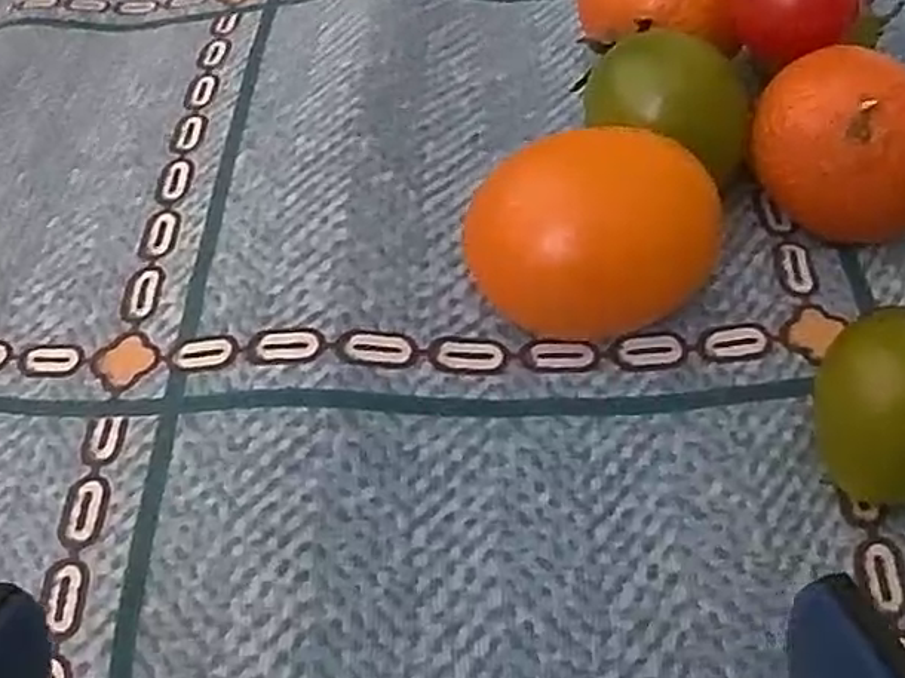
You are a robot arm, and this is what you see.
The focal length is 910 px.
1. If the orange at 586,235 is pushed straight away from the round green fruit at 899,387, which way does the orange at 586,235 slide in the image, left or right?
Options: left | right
left
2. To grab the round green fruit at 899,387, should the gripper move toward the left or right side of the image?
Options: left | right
right
